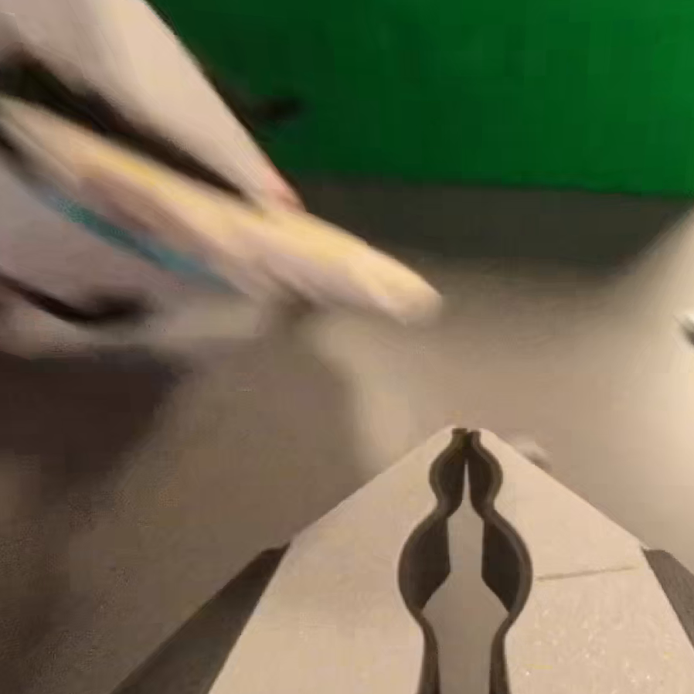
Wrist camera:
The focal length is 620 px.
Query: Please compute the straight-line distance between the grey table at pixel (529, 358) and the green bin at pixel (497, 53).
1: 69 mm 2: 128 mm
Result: 2
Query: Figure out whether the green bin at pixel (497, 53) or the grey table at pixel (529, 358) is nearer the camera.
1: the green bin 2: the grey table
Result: 2
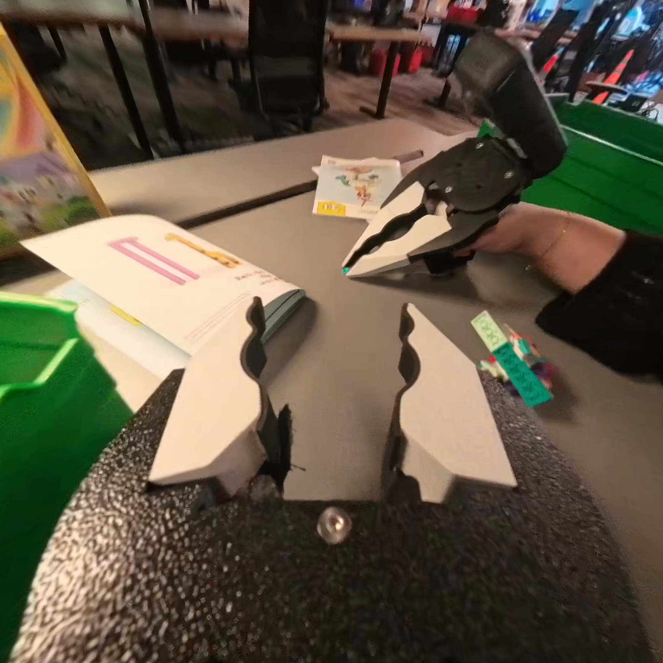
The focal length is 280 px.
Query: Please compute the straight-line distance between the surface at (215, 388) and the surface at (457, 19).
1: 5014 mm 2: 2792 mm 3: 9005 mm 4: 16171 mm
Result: 1
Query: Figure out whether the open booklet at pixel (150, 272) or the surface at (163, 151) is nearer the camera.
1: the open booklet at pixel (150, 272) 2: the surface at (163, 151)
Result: 1
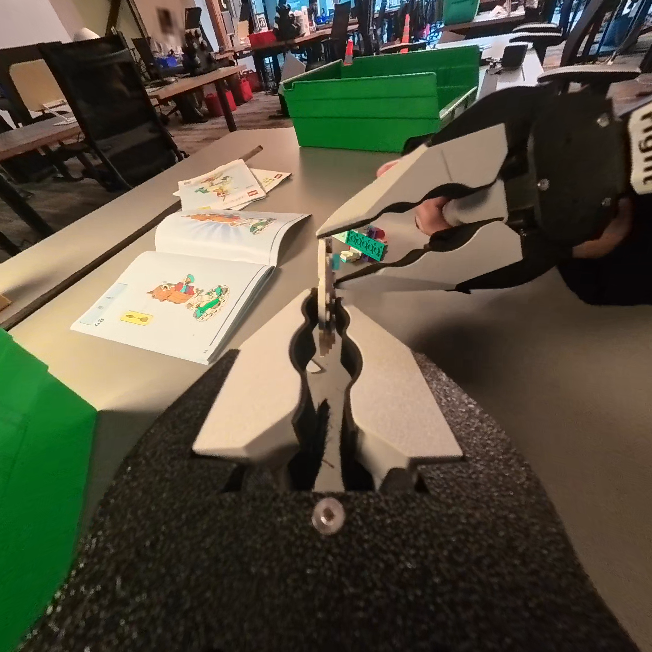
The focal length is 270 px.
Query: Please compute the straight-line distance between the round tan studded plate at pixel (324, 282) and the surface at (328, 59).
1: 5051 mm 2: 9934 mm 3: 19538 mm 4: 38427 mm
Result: 1
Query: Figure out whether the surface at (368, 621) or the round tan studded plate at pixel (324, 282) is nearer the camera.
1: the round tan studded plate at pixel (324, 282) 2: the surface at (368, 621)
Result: 2
